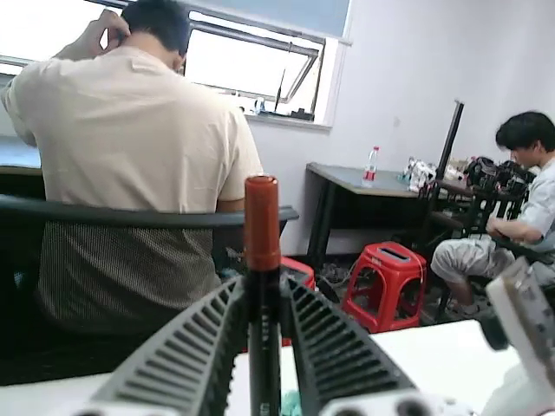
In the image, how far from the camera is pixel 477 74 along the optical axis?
102.87 inches

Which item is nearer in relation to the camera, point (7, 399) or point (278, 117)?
point (7, 399)

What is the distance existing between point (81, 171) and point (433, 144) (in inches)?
95.97

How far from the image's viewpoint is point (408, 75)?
98.45 inches

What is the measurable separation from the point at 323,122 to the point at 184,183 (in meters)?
1.774

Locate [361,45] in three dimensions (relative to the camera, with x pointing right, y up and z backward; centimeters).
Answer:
(49.0, 96.4, -236.7)

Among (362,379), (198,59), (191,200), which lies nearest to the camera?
(362,379)

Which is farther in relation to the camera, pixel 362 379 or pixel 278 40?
pixel 278 40

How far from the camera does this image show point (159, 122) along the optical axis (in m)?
0.778

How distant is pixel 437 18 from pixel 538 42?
2.629 feet

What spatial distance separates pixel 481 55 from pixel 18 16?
265.6cm

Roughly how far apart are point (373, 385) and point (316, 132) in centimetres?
243.0

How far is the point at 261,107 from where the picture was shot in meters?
2.306

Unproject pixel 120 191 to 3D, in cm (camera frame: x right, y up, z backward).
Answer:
(-31.2, 2.7, -76.7)

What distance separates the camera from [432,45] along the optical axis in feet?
8.143

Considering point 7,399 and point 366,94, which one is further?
point 366,94

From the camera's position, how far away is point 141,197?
77.8cm

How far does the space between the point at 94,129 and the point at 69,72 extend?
125mm

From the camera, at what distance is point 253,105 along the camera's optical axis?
2291 mm

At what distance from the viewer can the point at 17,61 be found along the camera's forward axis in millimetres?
1818

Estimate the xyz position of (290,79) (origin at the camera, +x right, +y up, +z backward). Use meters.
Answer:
(0.065, 0.742, -2.305)

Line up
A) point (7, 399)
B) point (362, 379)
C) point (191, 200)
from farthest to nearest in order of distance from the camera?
point (191, 200)
point (7, 399)
point (362, 379)

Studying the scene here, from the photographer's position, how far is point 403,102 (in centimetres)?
254.7
